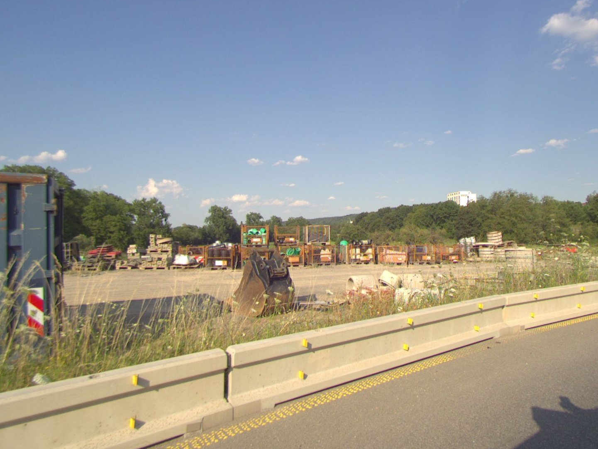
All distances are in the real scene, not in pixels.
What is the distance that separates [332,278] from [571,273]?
7.47 m

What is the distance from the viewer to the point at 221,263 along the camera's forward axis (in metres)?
18.8

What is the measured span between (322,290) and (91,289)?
6529 millimetres

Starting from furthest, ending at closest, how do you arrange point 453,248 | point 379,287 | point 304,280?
point 453,248 → point 304,280 → point 379,287

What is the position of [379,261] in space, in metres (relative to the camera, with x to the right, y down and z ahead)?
(4.24, 1.85, 21.32)

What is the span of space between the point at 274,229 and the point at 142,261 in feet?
21.0

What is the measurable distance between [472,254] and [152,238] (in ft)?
55.8

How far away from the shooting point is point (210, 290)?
11322mm

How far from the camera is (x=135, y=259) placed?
19831mm

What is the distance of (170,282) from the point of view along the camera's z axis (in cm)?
1337

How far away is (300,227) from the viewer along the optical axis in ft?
68.4

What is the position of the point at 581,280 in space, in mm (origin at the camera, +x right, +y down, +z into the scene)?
(5242, 1013, 7404)

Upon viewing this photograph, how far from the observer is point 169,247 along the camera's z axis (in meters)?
20.5

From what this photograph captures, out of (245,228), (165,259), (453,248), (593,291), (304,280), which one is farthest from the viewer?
(453,248)

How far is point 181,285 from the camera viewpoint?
1252cm

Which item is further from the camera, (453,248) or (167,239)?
(453,248)

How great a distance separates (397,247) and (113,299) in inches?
582

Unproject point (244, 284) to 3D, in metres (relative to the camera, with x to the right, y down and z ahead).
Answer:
(-1.07, 1.14, 8.17)

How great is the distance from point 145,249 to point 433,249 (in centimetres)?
1489

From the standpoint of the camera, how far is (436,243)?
20859mm

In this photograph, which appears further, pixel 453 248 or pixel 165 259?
pixel 453 248

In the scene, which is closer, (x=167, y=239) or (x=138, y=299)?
(x=138, y=299)

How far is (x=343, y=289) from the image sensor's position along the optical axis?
1129cm
